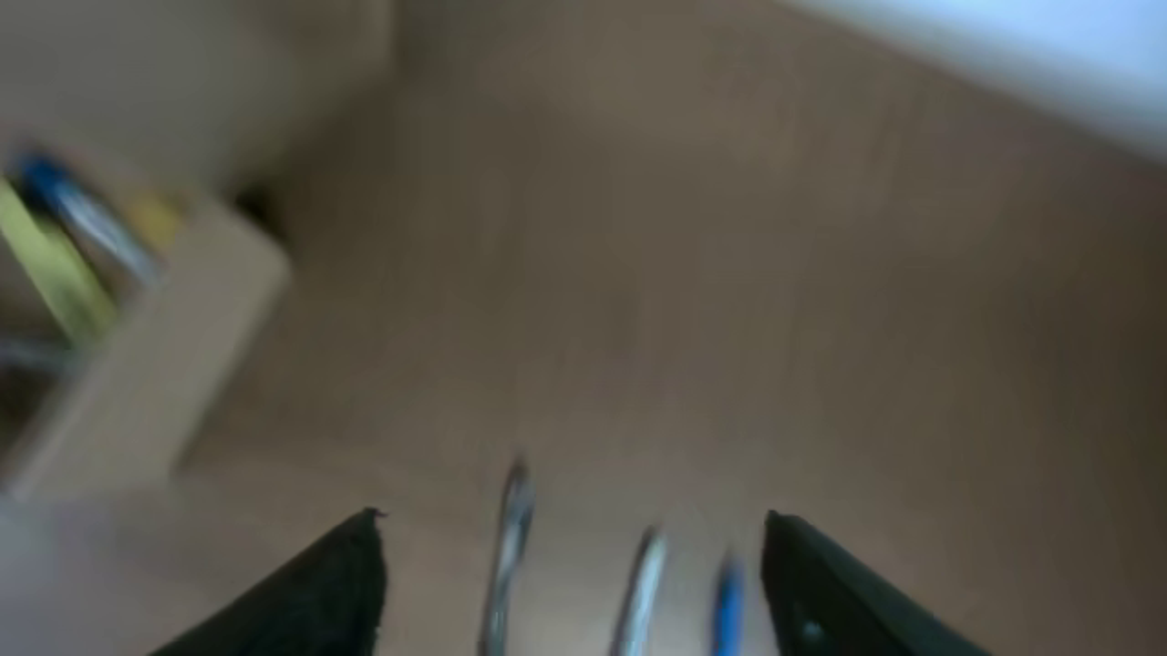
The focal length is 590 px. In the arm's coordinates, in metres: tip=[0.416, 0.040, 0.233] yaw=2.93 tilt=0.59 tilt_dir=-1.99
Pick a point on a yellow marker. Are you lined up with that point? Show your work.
Yellow marker: at (82, 308)
Spot straight below the gripper: (523, 450)
Gap right in the image ≈ -0.228 m
Gap up in the image ≈ 0.073 m
Image right, in the arm's axes = (cos(yaw), sin(yaw)) = (cos(2.93), sin(2.93)) = (-0.978, 0.210)
Image up, in the arm's axes = (-sin(yaw), cos(yaw)) = (-0.210, -0.978)
Move = gap right · image right + gap up · image up = -0.228 · (-0.978, 0.210) + 0.073 · (-0.210, -0.978) = (0.208, -0.119) m
New position = tip + move = (0.416, 0.040) + (0.208, -0.119) = (0.624, -0.079) m
Distance to move = √(0.208² + (-0.119)²) = 0.240 m
Lined up (within 0.02 m)? 0.240 ≥ 0.02, so no
